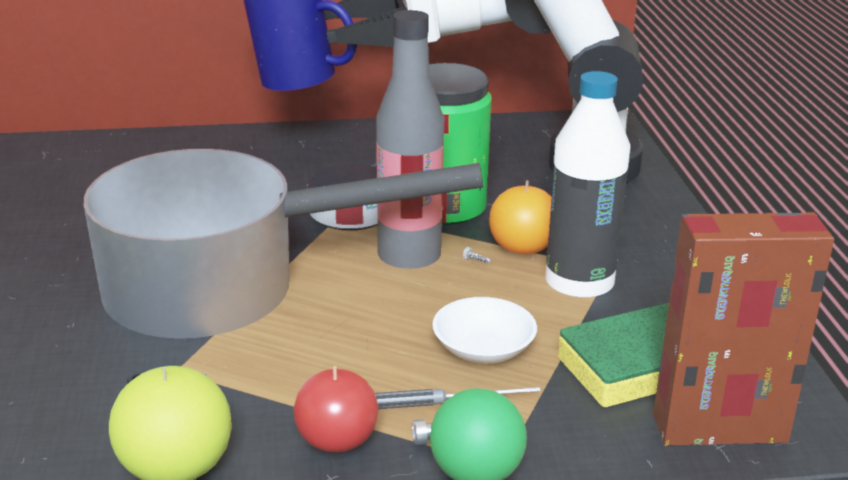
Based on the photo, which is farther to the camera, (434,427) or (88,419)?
(88,419)

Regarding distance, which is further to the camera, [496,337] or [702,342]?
[496,337]

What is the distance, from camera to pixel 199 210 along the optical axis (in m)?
1.05

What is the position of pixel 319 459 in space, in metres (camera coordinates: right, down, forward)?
(-0.075, 0.157, 0.797)

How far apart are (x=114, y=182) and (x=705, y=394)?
0.54 meters

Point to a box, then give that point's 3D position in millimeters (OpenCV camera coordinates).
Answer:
(739, 326), at (216, 59, 765)

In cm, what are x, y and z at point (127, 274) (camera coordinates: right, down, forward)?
(-24.0, 2.8, 90.3)

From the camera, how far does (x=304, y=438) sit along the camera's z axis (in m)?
0.79

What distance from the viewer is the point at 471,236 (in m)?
1.08

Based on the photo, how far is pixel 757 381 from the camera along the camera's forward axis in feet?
2.59

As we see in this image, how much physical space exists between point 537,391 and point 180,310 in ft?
0.97

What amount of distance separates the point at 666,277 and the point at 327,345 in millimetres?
322

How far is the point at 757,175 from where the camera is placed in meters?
3.14

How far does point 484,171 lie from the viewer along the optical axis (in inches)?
42.96

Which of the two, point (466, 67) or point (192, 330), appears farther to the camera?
point (466, 67)

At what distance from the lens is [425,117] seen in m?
0.96

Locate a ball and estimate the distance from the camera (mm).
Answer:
(478, 435), 736 mm

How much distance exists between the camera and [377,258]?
1.04 metres

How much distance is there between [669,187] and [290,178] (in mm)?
402
